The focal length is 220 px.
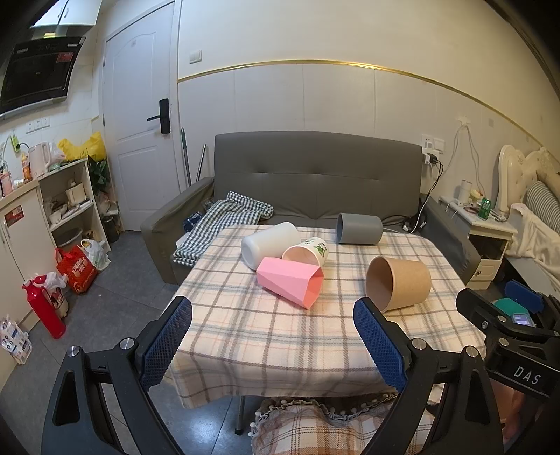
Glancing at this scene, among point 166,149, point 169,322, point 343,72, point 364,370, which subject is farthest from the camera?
point 166,149

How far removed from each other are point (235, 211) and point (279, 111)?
62.1 centimetres

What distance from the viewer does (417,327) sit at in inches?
10.44

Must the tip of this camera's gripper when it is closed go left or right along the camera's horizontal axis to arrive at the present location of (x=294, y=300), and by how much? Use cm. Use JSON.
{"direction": "right", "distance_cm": 3.4}

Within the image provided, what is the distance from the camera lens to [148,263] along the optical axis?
1313 mm

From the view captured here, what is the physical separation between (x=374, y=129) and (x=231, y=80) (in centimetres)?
86.4

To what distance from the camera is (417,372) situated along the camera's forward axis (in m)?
0.052

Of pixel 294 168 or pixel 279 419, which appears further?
pixel 294 168

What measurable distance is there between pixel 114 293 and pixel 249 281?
1164mm

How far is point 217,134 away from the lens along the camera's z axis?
1.183 meters

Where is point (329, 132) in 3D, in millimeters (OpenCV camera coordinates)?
(298, -557, 993)

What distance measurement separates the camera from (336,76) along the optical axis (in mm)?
880

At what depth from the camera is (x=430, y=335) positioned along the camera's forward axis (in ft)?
0.802

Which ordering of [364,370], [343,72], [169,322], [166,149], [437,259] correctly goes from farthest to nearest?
[166,149], [343,72], [437,259], [364,370], [169,322]

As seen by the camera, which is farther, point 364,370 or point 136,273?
point 136,273

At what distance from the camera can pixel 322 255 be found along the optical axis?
0.376m

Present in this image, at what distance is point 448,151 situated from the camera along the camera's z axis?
2.937 feet

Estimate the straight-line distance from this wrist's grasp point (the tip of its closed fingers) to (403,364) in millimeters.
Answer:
87

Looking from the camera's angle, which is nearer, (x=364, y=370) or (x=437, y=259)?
(x=364, y=370)

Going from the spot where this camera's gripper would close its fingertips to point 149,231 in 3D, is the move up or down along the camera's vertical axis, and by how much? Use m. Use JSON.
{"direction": "up", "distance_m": 0.068}

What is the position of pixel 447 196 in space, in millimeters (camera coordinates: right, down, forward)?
(1119, -274, 1018)

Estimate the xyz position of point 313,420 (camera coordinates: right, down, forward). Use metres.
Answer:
(0.063, 0.274, 0.237)

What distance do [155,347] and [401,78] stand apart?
140.1 centimetres

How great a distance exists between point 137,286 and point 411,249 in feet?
4.483

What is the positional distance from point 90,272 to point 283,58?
5.930 ft

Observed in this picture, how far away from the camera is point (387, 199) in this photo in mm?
1007

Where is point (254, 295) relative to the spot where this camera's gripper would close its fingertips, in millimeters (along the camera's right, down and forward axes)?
(-29, 59, 225)
